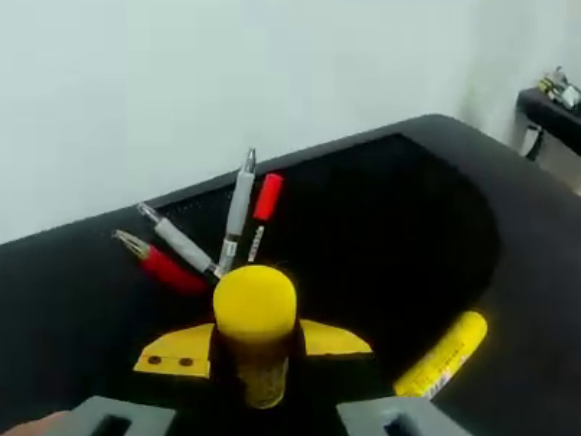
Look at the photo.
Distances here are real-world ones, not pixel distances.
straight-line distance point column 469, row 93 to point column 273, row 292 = 748 mm
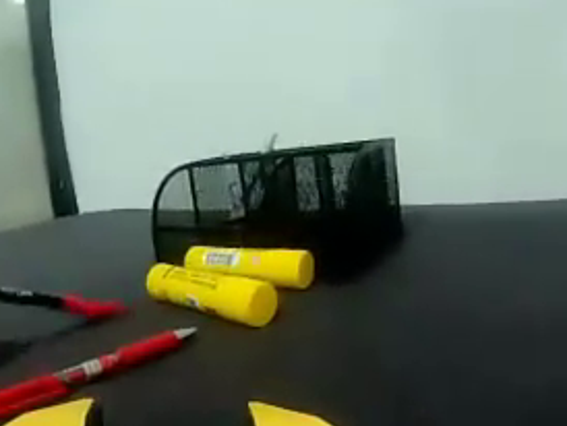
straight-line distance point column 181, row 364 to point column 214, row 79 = 600 mm
